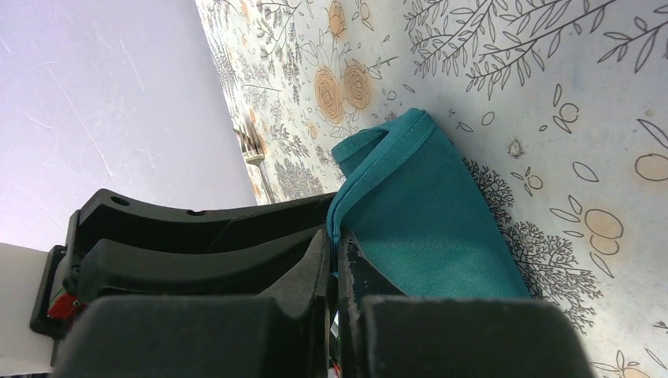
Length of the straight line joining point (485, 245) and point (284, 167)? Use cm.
About 29.8 centimeters
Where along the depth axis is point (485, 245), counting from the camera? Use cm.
About 14.0 centimeters
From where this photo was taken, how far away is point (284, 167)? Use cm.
About 40.6 centimeters
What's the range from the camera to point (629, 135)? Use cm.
About 9.3 centimeters
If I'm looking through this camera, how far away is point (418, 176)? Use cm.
About 13.9 centimeters
